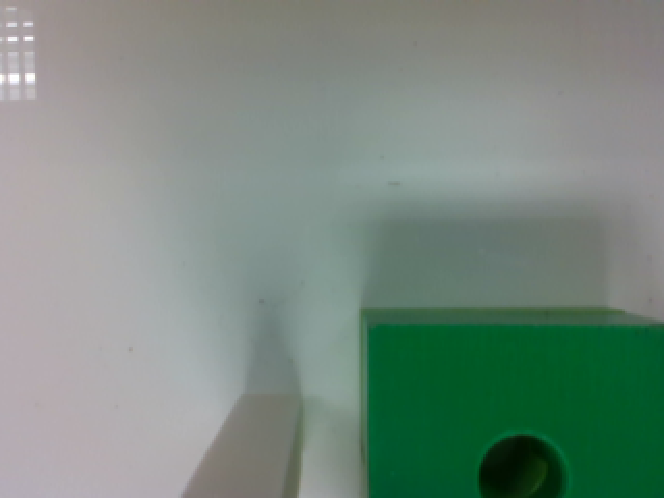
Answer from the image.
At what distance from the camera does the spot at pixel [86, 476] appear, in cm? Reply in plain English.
The spot at pixel [86, 476] lies at roughly 13.9 centimeters from the camera.
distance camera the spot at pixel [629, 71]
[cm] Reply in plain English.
The estimated depth of the spot at pixel [629, 71] from the camera is 13.7 centimeters.
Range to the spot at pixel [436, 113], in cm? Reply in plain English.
Judging by eye, the spot at pixel [436, 113] is 13.7 centimeters from the camera.
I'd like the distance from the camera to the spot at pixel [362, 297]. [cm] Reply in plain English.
The distance between the lens and the spot at pixel [362, 297] is 13.7 centimeters.
